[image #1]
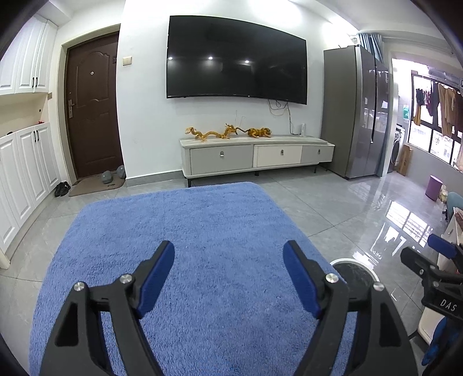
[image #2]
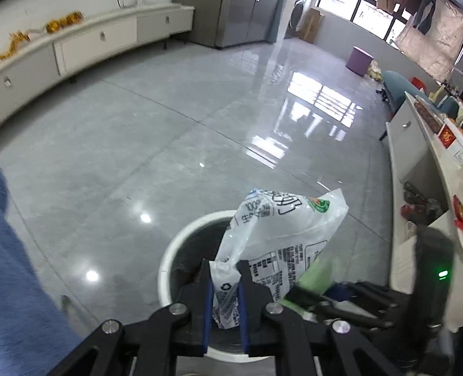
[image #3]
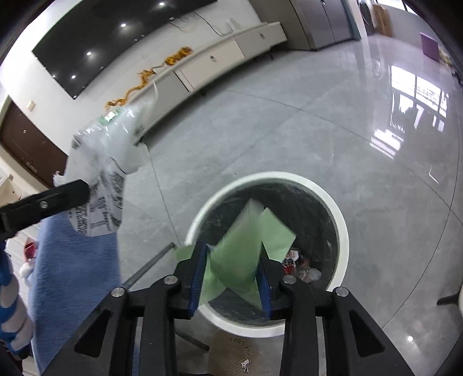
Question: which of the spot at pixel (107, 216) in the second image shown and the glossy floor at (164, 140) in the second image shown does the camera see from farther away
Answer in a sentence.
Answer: Of the spot at pixel (107, 216) in the second image shown and the glossy floor at (164, 140) in the second image shown, the one sitting further away is the glossy floor at (164, 140) in the second image shown.

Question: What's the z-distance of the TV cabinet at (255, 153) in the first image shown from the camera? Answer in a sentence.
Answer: The TV cabinet at (255, 153) in the first image shown appears at a camera distance of 1.65m.

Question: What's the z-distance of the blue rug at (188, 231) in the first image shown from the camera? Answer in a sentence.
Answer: The z-distance from the camera to the blue rug at (188, 231) in the first image shown is 0.37m.

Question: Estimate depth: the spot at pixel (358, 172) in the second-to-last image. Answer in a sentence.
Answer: The range from the camera to the spot at pixel (358, 172) in the second-to-last image is 0.99m.

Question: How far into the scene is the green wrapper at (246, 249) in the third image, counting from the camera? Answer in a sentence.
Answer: From the lens, the green wrapper at (246, 249) in the third image is about 0.10m away.

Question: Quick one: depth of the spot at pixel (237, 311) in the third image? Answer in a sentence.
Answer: The depth of the spot at pixel (237, 311) in the third image is 0.24m.

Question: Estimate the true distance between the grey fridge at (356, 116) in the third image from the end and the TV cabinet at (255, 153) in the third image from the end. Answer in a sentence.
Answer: The estimated distance from the TV cabinet at (255, 153) in the third image from the end to the grey fridge at (356, 116) in the third image from the end is 1.36m.

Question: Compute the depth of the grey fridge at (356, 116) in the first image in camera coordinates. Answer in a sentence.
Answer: The distance between the lens and the grey fridge at (356, 116) in the first image is 1.53m.

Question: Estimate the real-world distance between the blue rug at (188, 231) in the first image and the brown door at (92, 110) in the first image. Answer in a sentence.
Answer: The distance of the blue rug at (188, 231) in the first image from the brown door at (92, 110) in the first image is about 2.36m.

